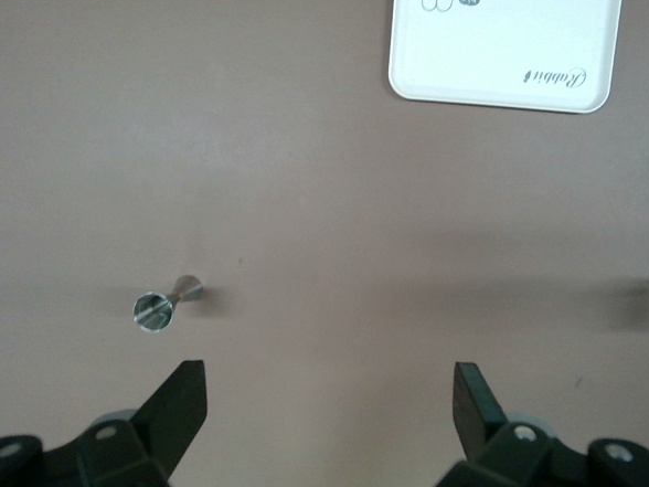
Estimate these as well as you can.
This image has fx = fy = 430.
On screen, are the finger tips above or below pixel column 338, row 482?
Above.

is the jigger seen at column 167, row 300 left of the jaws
Yes.

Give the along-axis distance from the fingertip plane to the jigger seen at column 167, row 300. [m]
0.350 m.

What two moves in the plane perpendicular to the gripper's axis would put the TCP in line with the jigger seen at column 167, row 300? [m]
Left 0.221 m / down 0.059 m.

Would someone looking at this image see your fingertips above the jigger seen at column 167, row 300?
No.

